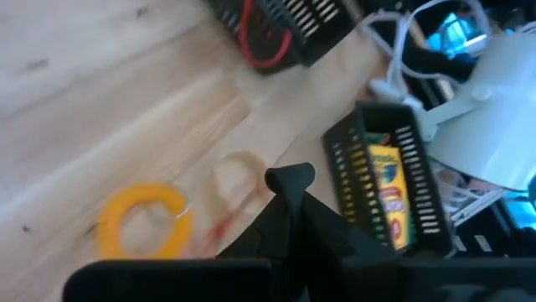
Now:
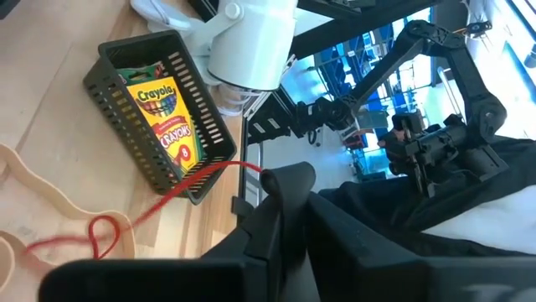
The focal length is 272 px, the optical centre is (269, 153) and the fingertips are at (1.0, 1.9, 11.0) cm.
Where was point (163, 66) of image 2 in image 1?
[389, 138]
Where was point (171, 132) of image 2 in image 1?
[388, 201]
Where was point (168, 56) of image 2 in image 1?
[396, 130]
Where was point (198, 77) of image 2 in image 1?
[424, 154]
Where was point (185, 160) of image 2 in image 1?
[395, 237]
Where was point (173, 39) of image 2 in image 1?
[407, 114]
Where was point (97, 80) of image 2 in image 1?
[339, 133]
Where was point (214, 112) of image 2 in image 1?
[436, 196]
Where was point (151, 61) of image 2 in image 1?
[380, 130]
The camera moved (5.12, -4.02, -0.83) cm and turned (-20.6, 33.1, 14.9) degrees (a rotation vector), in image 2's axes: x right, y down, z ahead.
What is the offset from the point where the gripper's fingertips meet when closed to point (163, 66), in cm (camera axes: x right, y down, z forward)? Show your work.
Match in image 1: (389, 138)
Lens distortion: small
With the camera's turn undone = (389, 138) rotated by (20.6, -33.1, -14.9) degrees = (206, 25)
Disparity in x = 206 - 163 = 43 px
Pixels from centre = 206 - 269 = -63 px
Depth = (focal length · move right - pixels from centre · move ahead) / disparity = (272 · 5.12 - (-63) · (-0.83)) / 43 = (1392.64 - 52.29) / 43 = 1340.35 / 43 = 31.2 cm
Right of the camera = (x - centre x) · depth / focal length = (163 - 269) · 31.2 / 272 = -12.2 cm
Down from the camera = (y - centre y) · depth / focal length = (66 - 153) · 31.2 / 272 = -10.0 cm
From the fingertips = (right, down, depth) - fingertips = (-12.2, -10.0, 31.2) - (1.0, 1.9, 11.0) = (-13.2, -11.9, 20.2) cm
Would closing now pinch that exact spot? no
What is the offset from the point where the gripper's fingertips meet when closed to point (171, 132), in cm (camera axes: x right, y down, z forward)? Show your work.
Match in image 1: (388, 201)
Lens distortion: small
With the camera's turn undone = (388, 201) rotated by (20.6, -33.1, -14.9) degrees = (219, 90)
Disparity in x = 219 - 171 = 48 px
Pixels from centre = 219 - 269 = -50 px
Depth = (focal length · move right - pixels from centre · move ahead) / disparity = (272 · 5.12 - (-50) · (-0.83)) / 48 = (1392.64 - 41.5) / 48 = 1351.14 / 48 = 28.1 cm
Right of the camera = (x - centre x) · depth / focal length = (171 - 269) · 28.1 / 272 = -10.1 cm
Down from the camera = (y - centre y) · depth / focal length = (132 - 153) · 28.1 / 272 = -2.2 cm
From the fingertips = (right, down, depth) - fingertips = (-10.1, -2.2, 28.1) - (1.0, 1.9, 11.0) = (-11.1, -4.1, 17.1) cm
Would closing now pinch that exact spot? no
